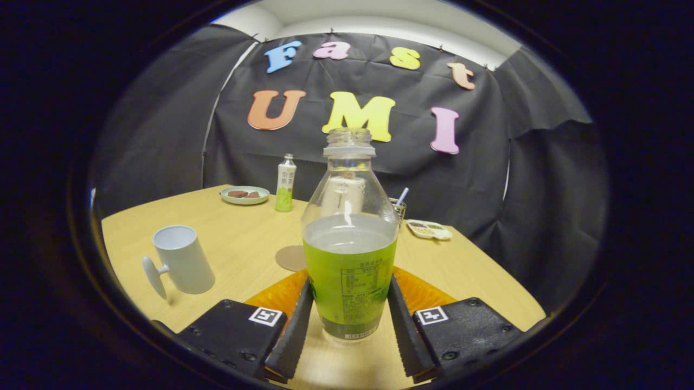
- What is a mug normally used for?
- Drinking hot drinks
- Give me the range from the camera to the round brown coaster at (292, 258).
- 32 centimeters
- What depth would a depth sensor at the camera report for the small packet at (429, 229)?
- 55 centimeters
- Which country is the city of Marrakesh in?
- Marrakesh is in Morocco.
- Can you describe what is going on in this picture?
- A gripper with black and orange fingers is around a clear plastic bottle with a green label at a light wooden table. Other items, including a mug, a plate and another bottle, sit on the table. Colourful letters hang on a black backdrop behind it.
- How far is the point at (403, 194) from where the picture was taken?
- 56 centimeters
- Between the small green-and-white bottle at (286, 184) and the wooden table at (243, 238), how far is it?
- 28 centimeters
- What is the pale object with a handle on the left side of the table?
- A mug
